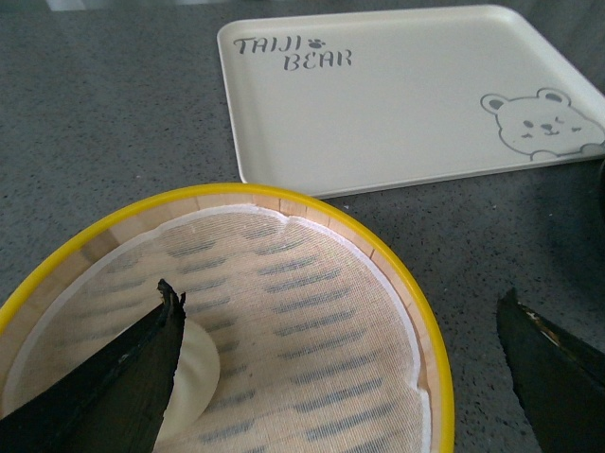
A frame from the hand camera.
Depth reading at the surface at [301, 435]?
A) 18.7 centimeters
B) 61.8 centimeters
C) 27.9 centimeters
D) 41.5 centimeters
A)
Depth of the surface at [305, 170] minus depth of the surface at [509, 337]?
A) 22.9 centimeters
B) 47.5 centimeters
A)
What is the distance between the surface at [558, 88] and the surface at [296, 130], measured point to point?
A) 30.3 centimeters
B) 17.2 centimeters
A)
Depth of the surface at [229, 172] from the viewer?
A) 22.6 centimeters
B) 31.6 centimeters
B)
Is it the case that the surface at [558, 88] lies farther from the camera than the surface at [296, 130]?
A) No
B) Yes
B)
